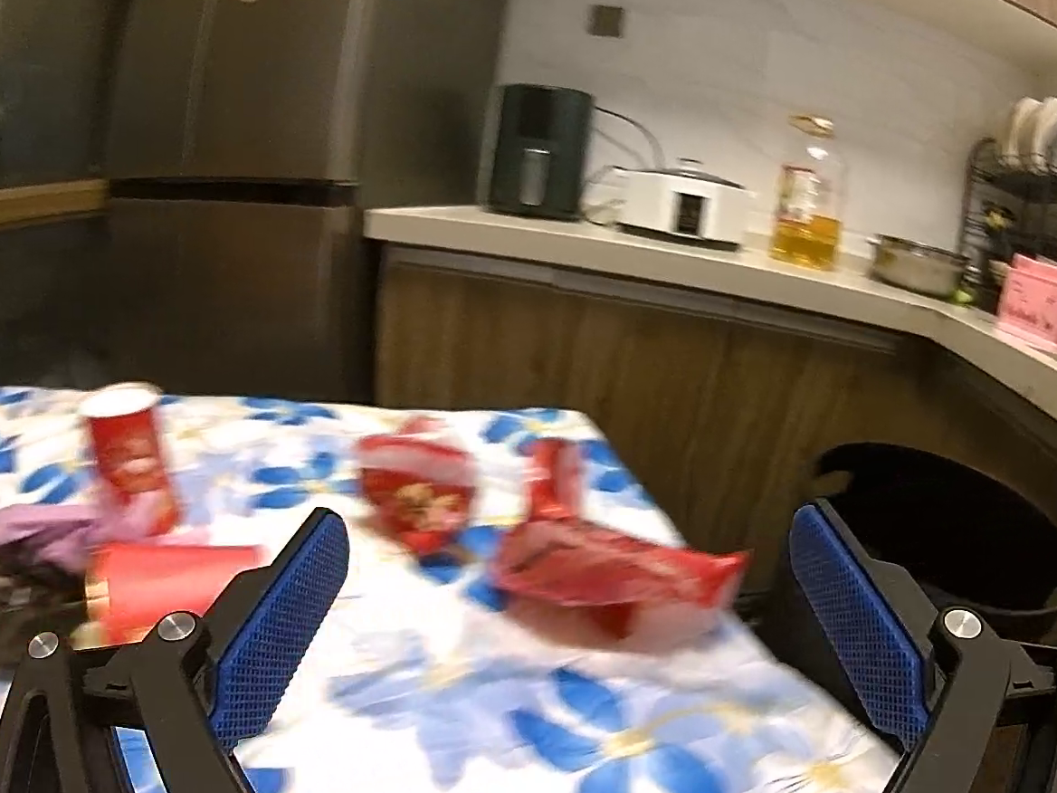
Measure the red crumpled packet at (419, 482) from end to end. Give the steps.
Actual size ≈ 7.5 cm
Edge pixels: (396, 432), (450, 548)
Size in pixels = sqrt((450 - 396)^2 + (548 - 432)^2) = 128 px
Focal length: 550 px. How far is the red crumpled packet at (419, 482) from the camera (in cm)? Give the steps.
Distance from the camera = focal length * actual size / size in pixels = 550 * 7.5 / 128 = 32.2 cm
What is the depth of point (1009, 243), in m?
1.051
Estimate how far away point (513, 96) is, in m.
1.104
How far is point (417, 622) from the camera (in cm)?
25.2
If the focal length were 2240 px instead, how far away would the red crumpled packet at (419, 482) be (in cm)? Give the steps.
Distance from the camera = focal length * actual size / size in pixels = 2240 * 7.5 / 128 = 131.2 cm
